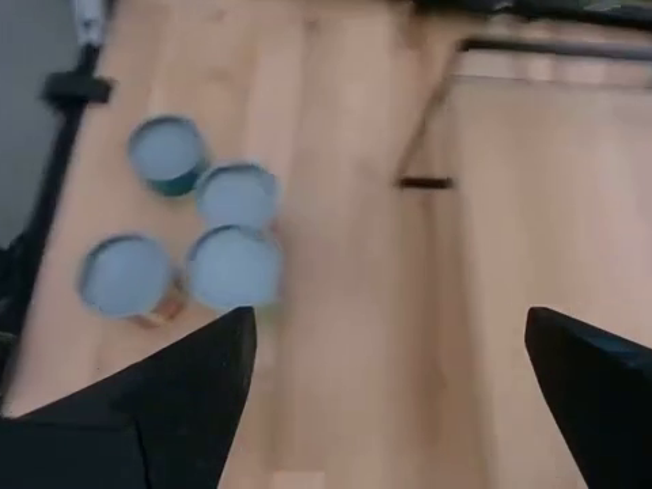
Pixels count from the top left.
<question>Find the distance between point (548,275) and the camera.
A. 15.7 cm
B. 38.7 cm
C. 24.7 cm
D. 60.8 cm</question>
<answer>C. 24.7 cm</answer>
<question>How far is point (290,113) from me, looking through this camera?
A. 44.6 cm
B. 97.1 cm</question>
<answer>A. 44.6 cm</answer>
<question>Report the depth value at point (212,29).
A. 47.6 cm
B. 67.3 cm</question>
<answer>A. 47.6 cm</answer>
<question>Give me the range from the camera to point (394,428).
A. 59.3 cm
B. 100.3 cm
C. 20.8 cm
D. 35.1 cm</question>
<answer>D. 35.1 cm</answer>
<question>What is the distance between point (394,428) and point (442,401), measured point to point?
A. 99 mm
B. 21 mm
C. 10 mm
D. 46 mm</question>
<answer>D. 46 mm</answer>
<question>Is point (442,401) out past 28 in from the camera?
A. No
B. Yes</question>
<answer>A. No</answer>
